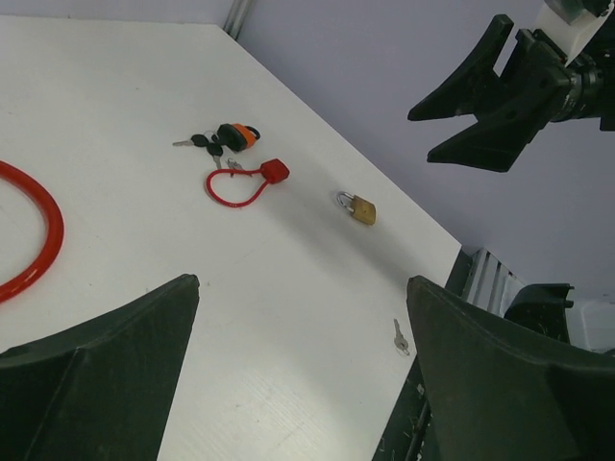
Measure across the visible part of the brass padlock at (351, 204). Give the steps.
Physical size: about 7.2 cm
Edges: (337, 197), (376, 217)
Apparent size = sqrt((376 - 337)^2 + (217 - 197)^2) = 44 px
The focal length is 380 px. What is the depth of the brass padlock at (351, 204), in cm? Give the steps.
Depth = focal length * physical size / apparent size = 380 * 7.2 / 44 = 62.2 cm
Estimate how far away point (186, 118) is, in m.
0.548
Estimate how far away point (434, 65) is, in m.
0.685
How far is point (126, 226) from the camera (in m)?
0.384
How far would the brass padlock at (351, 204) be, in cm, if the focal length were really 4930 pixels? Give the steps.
Depth = focal length * physical size / apparent size = 4930 * 7.2 / 44 = 806.7 cm
